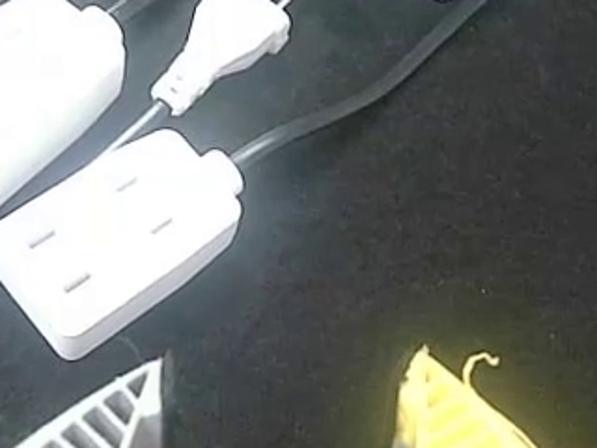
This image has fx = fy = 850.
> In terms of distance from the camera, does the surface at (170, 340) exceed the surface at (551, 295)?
No.
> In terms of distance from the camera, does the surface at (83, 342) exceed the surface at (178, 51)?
No.
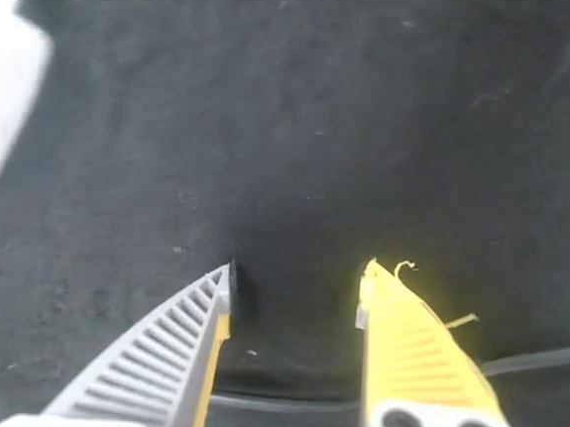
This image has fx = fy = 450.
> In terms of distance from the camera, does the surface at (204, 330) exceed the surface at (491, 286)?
No.
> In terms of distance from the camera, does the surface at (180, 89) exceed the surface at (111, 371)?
Yes.
